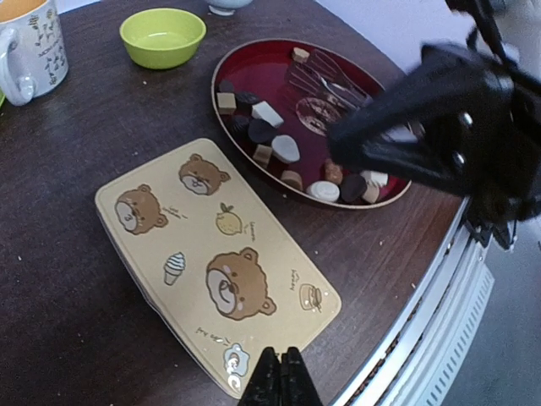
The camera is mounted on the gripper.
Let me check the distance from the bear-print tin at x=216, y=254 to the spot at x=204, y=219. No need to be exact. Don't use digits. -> one inch
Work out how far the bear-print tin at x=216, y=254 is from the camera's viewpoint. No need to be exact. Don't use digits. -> eight inches
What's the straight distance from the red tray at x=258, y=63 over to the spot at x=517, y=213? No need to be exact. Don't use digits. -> fifteen inches
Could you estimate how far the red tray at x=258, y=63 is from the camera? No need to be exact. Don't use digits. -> fifteen inches
